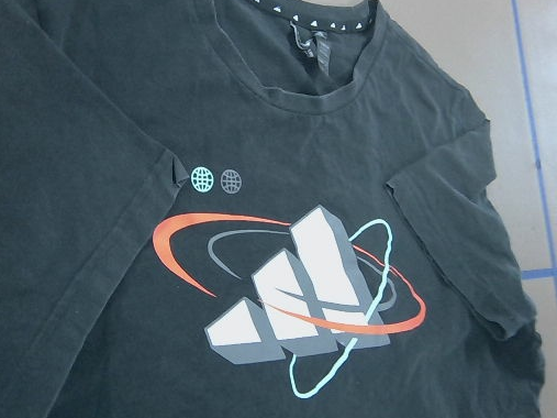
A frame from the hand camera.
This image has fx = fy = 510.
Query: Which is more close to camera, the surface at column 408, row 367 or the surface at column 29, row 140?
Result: the surface at column 29, row 140
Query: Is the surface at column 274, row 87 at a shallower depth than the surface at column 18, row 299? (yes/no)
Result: no
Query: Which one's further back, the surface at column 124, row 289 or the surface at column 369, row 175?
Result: the surface at column 369, row 175
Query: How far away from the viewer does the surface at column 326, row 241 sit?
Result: 0.412 meters
